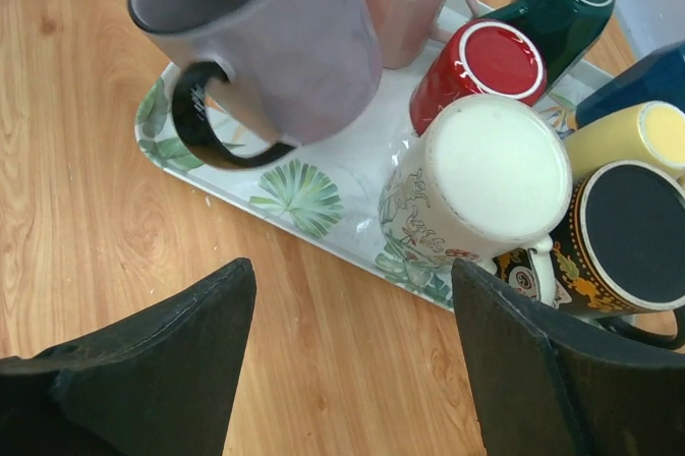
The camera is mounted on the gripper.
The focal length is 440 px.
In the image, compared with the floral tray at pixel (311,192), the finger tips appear lower.
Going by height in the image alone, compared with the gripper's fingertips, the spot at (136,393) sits lower.
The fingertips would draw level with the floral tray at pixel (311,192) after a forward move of 16.5 cm.
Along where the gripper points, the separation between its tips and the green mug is 26.1 cm.
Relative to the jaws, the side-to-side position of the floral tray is 3.2 cm to the left.
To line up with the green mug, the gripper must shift right.
